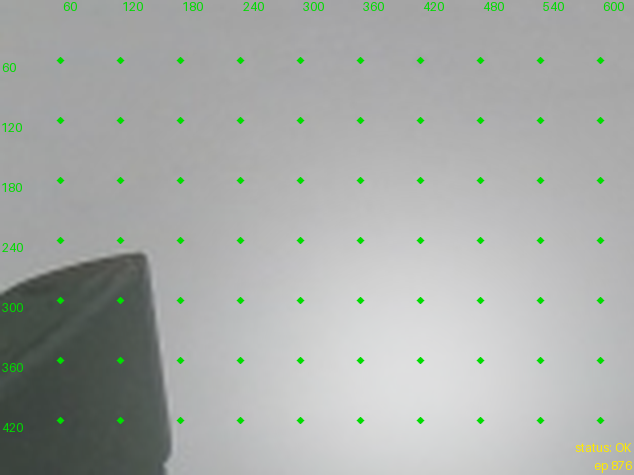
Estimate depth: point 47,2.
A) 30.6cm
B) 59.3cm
A
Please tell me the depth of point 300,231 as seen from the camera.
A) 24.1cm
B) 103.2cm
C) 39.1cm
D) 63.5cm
A
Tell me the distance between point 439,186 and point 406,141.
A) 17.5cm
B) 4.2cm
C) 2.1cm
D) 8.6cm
C
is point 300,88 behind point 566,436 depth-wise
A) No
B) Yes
B
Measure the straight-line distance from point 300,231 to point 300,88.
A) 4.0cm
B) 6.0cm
B
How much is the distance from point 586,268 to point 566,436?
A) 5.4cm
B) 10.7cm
A
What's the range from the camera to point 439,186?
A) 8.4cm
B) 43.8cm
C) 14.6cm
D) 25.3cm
D
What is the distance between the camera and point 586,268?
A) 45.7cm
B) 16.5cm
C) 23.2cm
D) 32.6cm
C
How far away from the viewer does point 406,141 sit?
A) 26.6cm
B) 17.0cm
A
